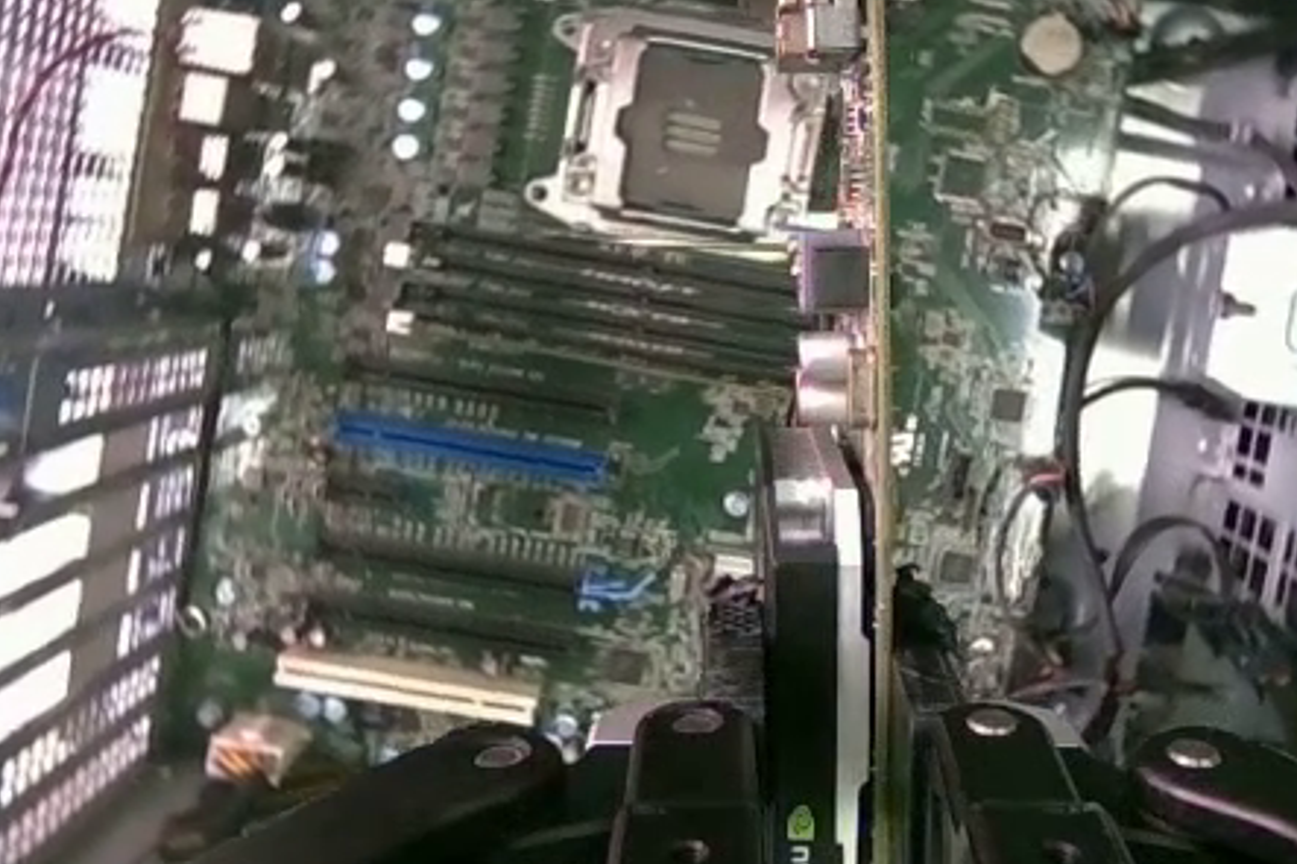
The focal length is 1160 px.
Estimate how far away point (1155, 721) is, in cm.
33.6
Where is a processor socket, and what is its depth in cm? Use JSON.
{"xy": [692, 142], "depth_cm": 38.5}
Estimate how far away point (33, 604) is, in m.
0.297
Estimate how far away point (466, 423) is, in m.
0.387
